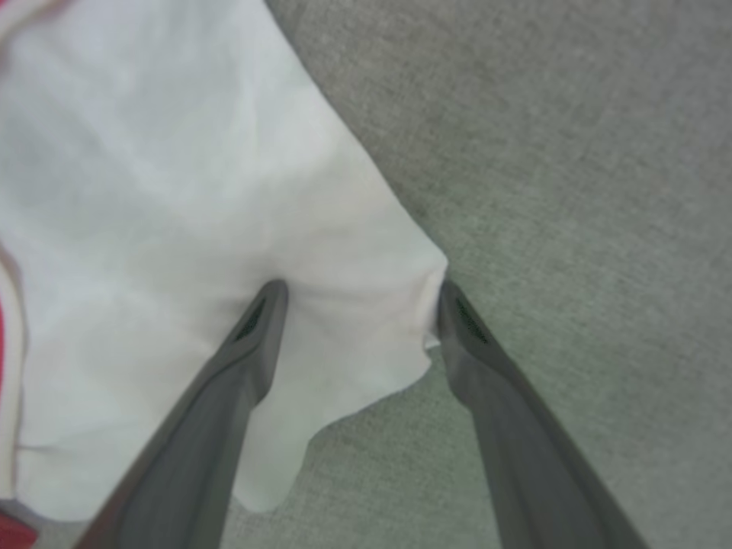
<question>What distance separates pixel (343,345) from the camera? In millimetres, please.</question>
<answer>104</answer>
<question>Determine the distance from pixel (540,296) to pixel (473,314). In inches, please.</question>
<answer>1.0</answer>
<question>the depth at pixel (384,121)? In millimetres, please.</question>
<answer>86</answer>
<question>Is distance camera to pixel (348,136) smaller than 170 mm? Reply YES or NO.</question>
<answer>YES</answer>
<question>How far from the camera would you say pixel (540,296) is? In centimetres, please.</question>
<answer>10.4</answer>
